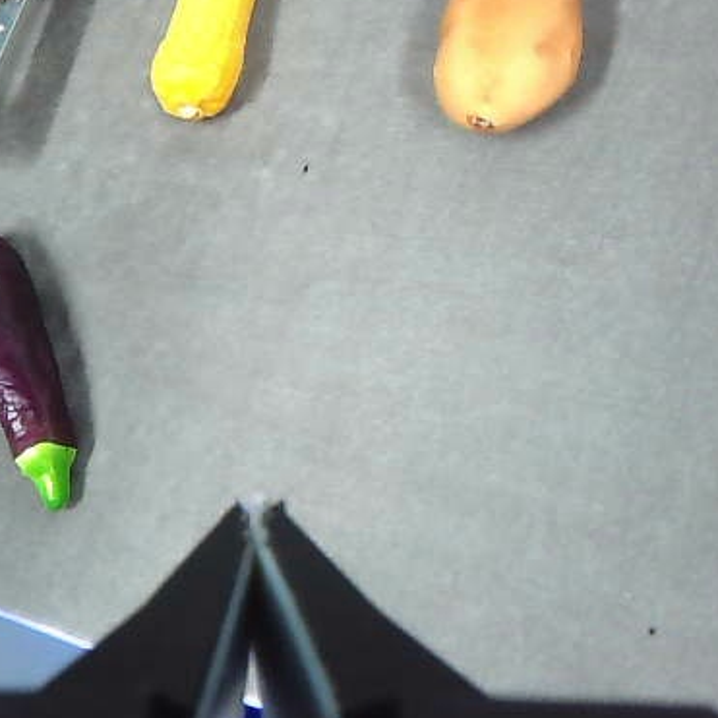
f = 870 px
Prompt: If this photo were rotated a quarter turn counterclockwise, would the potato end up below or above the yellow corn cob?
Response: Above

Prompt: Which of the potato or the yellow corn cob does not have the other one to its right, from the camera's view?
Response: The potato

